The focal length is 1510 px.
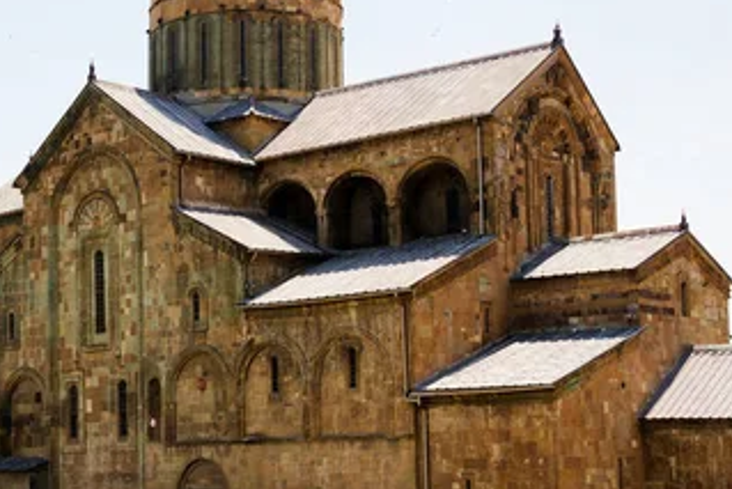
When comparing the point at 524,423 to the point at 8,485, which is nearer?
the point at 524,423

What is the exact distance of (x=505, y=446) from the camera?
3084 cm

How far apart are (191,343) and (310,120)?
7.46 m

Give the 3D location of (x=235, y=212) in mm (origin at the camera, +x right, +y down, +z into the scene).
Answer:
(-3358, -824, 38726)

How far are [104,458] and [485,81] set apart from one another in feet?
43.8

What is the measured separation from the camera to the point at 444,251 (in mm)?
34663

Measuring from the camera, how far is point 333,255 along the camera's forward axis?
3721 centimetres

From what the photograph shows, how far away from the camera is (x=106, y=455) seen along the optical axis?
37780 millimetres

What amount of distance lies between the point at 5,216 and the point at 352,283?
16203 mm

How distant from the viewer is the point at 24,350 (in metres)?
40.3

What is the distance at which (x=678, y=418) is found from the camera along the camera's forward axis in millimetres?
32600

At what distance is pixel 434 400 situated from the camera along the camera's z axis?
31.9 metres

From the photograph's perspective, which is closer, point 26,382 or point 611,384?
point 611,384

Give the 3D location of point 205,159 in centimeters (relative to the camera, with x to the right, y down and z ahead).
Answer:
(-405, -214, 3799)

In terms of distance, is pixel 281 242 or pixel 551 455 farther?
pixel 281 242

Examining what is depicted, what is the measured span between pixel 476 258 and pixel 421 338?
2668mm

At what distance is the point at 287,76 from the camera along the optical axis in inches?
1705

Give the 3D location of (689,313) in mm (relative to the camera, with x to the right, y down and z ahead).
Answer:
(7438, 1579, 35538)

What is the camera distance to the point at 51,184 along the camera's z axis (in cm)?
4007

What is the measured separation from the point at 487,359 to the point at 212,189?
914cm

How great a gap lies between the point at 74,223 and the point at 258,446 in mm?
8916
